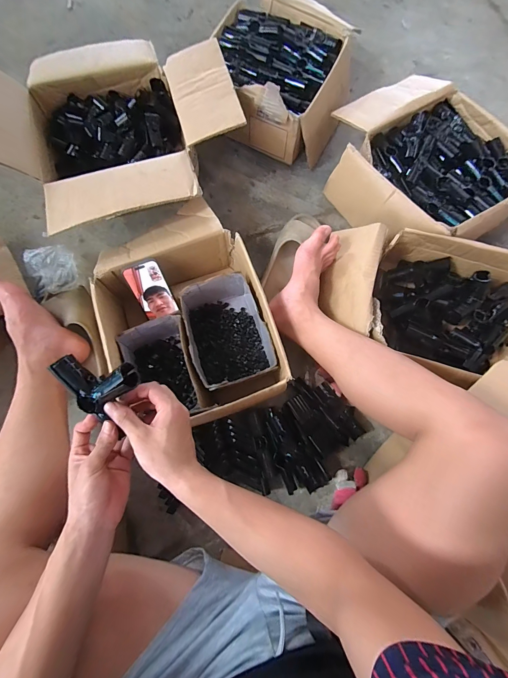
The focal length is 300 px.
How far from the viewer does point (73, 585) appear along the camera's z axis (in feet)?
1.122

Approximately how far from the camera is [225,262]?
2.284ft

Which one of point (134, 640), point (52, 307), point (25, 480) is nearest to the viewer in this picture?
point (134, 640)

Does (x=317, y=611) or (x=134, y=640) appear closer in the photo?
(x=317, y=611)

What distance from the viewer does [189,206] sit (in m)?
0.645

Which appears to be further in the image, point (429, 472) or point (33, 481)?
point (33, 481)

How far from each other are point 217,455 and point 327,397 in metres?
0.253

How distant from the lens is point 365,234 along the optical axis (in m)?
0.623

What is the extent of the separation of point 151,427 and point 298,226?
0.534 metres

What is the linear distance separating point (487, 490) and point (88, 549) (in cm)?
46.9

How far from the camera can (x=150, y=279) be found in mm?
599

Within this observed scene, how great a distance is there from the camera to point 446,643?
0.822 feet

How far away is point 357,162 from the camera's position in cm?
66.3

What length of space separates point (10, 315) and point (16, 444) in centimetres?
22.9

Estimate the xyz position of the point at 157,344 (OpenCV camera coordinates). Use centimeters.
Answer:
(-21.5, 1.2, 67.2)

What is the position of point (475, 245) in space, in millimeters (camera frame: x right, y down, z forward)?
(463, -196, 622)

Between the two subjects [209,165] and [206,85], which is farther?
[209,165]

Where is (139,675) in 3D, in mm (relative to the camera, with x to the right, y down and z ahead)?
(-140, 411, 373)

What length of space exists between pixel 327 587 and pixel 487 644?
369 mm

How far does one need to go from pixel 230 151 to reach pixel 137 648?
99.5 cm

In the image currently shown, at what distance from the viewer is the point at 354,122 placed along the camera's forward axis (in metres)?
0.692

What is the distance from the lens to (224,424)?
57.1 cm

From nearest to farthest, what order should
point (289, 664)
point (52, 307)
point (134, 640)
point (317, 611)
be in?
point (317, 611), point (289, 664), point (134, 640), point (52, 307)
